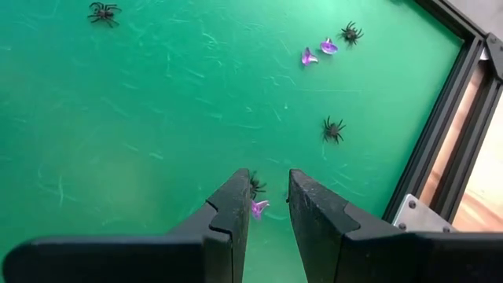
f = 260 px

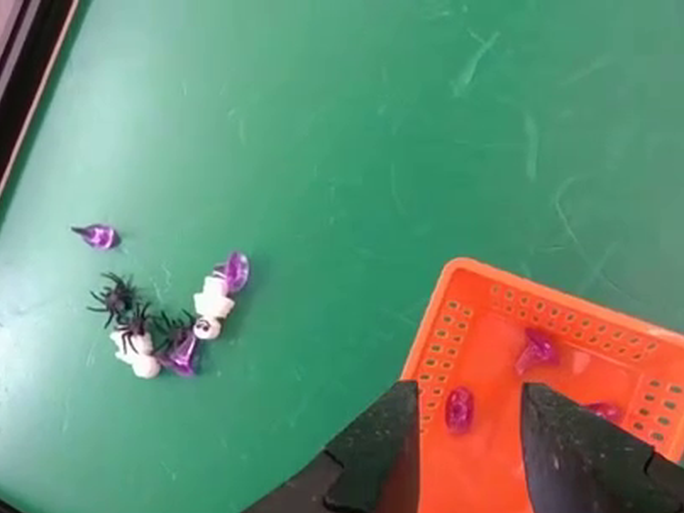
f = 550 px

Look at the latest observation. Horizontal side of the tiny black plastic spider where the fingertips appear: right
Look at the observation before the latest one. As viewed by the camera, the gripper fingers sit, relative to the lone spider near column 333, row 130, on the left.
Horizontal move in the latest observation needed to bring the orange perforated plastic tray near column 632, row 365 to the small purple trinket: left.
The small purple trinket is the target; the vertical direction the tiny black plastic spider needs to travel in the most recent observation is down.
